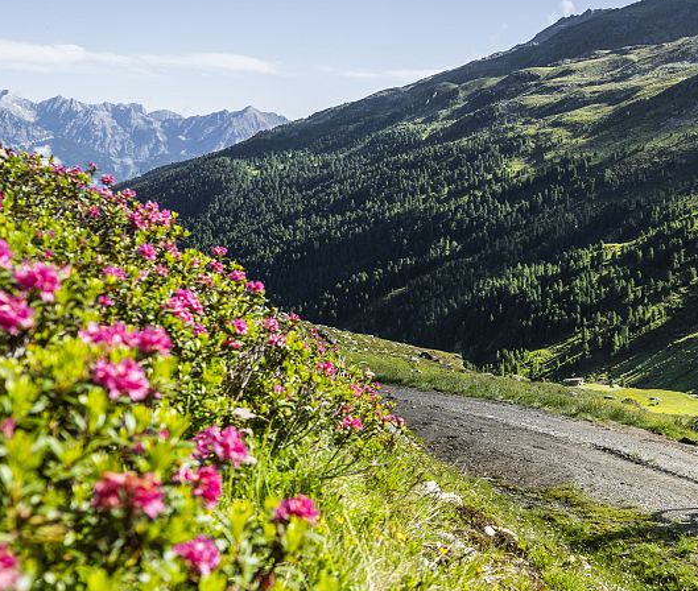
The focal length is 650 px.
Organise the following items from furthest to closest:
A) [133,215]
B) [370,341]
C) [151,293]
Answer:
[370,341], [133,215], [151,293]

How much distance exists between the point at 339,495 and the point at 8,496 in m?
4.08

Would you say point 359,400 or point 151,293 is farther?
point 359,400

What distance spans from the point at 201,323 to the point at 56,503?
341cm

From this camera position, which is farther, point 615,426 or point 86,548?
point 615,426

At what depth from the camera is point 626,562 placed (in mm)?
9329

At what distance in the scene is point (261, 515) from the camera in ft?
9.91

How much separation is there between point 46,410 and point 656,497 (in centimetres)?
1298

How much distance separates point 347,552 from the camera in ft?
14.8

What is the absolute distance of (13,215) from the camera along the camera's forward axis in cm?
623

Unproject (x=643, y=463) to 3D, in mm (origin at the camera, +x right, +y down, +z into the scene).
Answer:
(7499, 4311, 16064)

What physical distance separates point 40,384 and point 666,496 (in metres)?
13.3

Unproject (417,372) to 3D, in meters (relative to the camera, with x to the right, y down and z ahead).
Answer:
(4.02, 4.59, 37.48)

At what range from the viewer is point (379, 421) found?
8274 mm

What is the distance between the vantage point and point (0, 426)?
2.16 meters

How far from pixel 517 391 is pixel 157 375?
3077 cm

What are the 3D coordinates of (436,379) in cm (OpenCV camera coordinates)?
(486, 474, 3573)

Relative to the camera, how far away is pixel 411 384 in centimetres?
3447

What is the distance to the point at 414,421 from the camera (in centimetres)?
2199

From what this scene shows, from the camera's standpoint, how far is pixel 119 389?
264 centimetres

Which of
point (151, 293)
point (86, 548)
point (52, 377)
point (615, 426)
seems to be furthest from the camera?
point (615, 426)

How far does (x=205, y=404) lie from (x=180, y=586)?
6.25ft
